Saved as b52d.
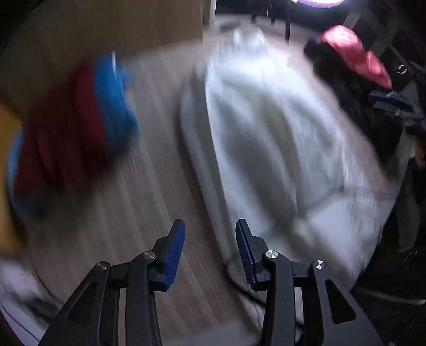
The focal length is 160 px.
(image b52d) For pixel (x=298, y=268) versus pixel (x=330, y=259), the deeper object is pixel (x=330, y=259).
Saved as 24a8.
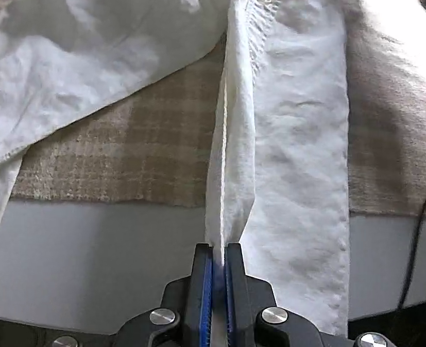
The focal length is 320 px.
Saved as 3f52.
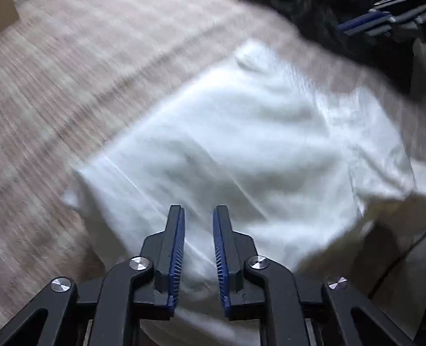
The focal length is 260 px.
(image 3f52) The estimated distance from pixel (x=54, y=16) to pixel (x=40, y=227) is 329 millimeters.
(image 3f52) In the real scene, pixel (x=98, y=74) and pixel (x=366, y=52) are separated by 384 millimeters, point to point.
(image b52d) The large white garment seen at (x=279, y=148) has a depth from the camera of 221 millimeters.
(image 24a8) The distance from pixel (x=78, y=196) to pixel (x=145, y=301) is 78 millimeters.
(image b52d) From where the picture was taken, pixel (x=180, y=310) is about 188 millimeters away.
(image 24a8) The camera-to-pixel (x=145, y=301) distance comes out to 180 millimeters.
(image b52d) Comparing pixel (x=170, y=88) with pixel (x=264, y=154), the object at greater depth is pixel (x=170, y=88).
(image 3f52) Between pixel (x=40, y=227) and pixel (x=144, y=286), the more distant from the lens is pixel (x=40, y=227).
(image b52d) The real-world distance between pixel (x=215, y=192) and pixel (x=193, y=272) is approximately 120 millimeters.
